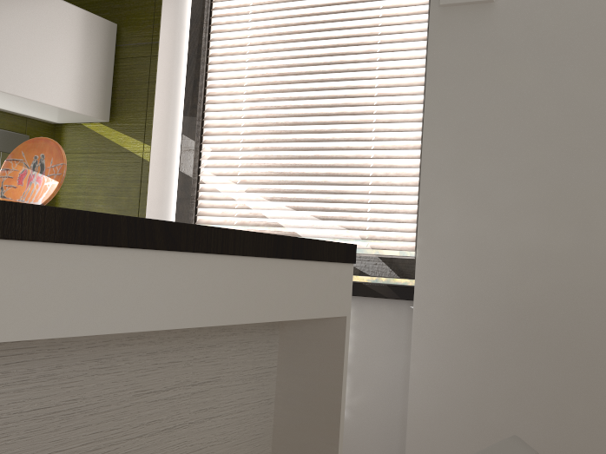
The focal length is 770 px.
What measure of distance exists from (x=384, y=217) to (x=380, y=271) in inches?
8.4

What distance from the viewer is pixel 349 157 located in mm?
3033

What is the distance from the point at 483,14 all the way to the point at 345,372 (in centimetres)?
127

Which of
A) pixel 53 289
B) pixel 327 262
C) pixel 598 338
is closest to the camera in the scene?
pixel 53 289

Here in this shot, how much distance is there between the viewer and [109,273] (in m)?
1.27

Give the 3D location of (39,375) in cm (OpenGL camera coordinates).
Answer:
(-47, -27, -141)

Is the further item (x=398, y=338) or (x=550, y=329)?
(x=398, y=338)

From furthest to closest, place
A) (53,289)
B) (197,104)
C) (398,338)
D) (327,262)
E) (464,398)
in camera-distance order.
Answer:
(197,104), (398,338), (464,398), (327,262), (53,289)

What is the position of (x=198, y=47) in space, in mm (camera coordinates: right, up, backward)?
(-458, 788, -3387)

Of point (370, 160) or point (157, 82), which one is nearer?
point (157, 82)

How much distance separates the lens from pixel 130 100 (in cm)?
334

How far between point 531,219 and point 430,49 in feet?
2.22

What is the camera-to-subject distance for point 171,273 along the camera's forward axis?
1.41 m

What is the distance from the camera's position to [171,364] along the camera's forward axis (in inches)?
68.8

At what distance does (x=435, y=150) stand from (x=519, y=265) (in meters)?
0.47

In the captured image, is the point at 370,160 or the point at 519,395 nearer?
the point at 519,395

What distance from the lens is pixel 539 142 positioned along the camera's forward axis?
2.39 m

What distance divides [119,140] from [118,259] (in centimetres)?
217

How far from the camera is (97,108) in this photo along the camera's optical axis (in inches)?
130

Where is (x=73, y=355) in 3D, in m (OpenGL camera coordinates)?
(-0.43, -0.24, -1.48)

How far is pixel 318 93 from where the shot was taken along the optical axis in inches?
496

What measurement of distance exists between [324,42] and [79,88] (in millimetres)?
9844

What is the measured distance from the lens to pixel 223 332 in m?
1.92
